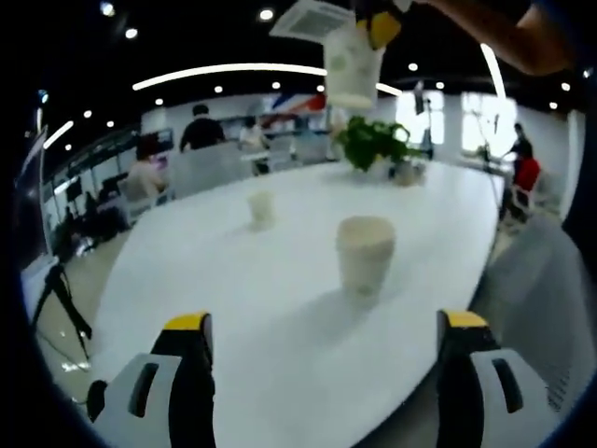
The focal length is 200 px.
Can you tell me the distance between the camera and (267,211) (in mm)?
467

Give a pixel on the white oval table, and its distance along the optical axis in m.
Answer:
(233, 280), 0.312 m

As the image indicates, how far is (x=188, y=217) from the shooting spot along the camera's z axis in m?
0.623

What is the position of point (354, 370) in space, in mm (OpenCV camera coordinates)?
(38, 147, 168)

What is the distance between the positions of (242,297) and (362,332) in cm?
18.2

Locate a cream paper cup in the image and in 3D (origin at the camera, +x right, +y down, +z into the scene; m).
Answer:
(366, 253), at (0.051, 0.025, 0.208)

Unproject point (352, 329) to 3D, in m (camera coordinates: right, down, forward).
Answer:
(0.041, 0.122, 0.218)

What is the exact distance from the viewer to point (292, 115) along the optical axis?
16.221 ft

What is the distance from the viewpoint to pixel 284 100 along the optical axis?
4670 millimetres

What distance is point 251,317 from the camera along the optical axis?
0.240m

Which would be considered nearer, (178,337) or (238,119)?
(178,337)

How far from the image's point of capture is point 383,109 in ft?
16.738

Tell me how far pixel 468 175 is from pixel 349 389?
5.075 ft

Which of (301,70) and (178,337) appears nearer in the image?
(178,337)

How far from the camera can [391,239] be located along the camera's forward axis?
0.696 ft

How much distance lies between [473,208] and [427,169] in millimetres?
801

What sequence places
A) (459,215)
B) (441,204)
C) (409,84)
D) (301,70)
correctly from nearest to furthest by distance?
(459,215) → (441,204) → (301,70) → (409,84)

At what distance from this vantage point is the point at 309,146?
3072 mm

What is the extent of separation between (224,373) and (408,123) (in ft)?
20.169
